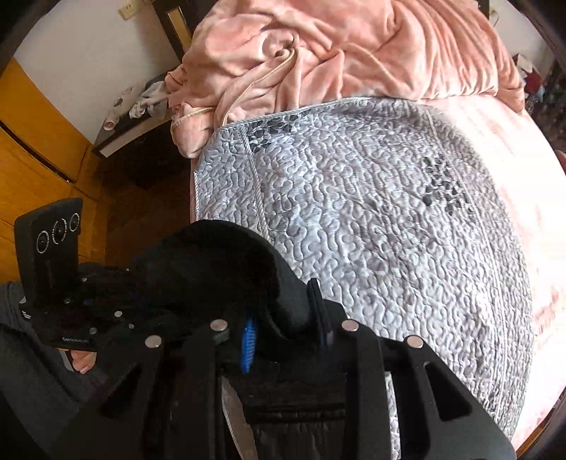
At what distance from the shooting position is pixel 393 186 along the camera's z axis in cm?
40.2

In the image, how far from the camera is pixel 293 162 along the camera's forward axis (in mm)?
449

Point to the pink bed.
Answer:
(531, 198)

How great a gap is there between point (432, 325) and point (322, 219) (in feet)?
0.988

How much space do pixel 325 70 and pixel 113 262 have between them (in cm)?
146.0

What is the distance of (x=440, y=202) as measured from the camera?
0.373 metres

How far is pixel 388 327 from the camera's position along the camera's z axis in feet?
1.061

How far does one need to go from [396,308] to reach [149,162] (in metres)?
1.207

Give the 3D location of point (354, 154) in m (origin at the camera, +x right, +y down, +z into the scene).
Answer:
(0.152, -0.168, 0.436)

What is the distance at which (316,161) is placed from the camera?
0.448 metres

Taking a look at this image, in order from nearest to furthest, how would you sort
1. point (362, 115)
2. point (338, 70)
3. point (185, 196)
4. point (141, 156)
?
point (338, 70) < point (362, 115) < point (141, 156) < point (185, 196)

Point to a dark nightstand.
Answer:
(134, 134)

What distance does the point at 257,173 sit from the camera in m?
0.475

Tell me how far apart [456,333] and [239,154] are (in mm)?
628

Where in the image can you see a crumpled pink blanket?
(336, 46)

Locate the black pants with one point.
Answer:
[219,258]

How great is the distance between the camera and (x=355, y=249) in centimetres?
38.0

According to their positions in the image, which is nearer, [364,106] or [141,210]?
[364,106]

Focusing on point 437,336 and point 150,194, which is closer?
point 437,336

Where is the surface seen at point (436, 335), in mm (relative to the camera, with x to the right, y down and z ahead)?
(285, 196, 297)

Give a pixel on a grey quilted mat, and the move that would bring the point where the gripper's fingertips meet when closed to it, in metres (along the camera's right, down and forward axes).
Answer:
(371, 219), offset (0.165, -0.058, 0.259)

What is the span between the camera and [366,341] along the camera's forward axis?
6.7 cm
